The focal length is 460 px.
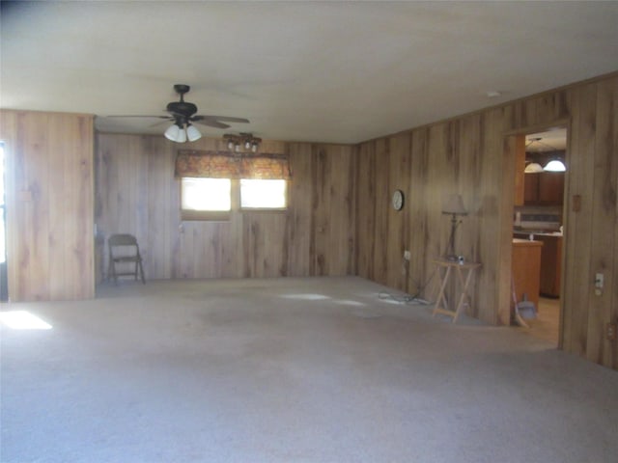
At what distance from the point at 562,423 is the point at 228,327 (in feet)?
9.69

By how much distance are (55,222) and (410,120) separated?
15.0 feet

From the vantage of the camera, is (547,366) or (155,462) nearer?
(155,462)

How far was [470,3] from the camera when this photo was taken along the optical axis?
236 centimetres

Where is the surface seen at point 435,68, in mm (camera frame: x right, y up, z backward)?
(965, 1253, -3500)

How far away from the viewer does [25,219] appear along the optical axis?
551cm

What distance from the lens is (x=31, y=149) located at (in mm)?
5500

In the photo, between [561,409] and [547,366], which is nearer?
[561,409]

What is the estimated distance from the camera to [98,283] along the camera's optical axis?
6.88 m

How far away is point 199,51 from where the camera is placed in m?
3.16

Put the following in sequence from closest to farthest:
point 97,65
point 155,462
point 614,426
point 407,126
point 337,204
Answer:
point 155,462
point 614,426
point 97,65
point 407,126
point 337,204

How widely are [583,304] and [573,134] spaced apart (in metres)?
1.44

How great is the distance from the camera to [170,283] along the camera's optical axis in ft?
23.1

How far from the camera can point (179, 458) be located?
2.22 metres

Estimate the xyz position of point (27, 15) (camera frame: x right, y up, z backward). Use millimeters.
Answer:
(-1591, 1220, -2584)

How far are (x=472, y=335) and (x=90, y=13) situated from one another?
4040 mm

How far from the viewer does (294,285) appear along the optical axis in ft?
23.1

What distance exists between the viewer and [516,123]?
456 centimetres

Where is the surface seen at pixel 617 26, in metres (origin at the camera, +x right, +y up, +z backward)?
(1.77, 1.17, -2.62)

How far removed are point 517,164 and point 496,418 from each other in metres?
2.94

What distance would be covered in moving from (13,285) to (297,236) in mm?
4221

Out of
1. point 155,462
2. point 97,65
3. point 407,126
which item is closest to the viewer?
point 155,462

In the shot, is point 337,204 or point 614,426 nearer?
point 614,426
